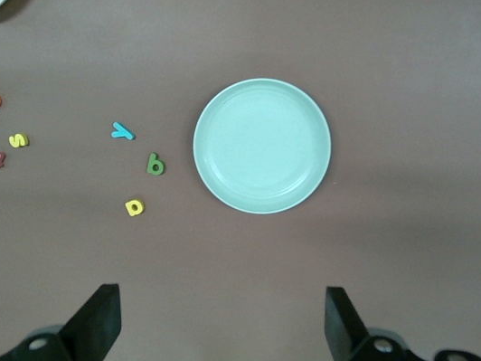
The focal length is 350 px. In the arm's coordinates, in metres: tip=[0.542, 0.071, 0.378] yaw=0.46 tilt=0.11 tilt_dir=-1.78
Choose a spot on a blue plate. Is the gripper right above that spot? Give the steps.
Blue plate: at (261, 145)
Where the gripper would land: (256, 156)
Offset right in the picture ≈ 0.009 m
Offset up in the picture ≈ 0.018 m
Picture right, in the arm's axes = (cos(yaw), sin(yaw)) = (cos(0.46), sin(0.46)) = (0.896, 0.444)
Picture up, in the arm's axes = (-sin(yaw), cos(yaw)) = (-0.444, 0.896)
Move = offset right * picture right + offset up * picture up = 0.009 * (0.896, 0.444) + 0.018 * (-0.444, 0.896) = (0.000, 0.020) m
Target = tip + move = (0.542, 0.071) + (0.000, 0.020) = (0.542, 0.091) m
Distance to move = sqrt(0.000^2 + 0.020^2) = 0.02000 m
Lined up (within 0.02 m)? 0.02000 >= 0.02, so no
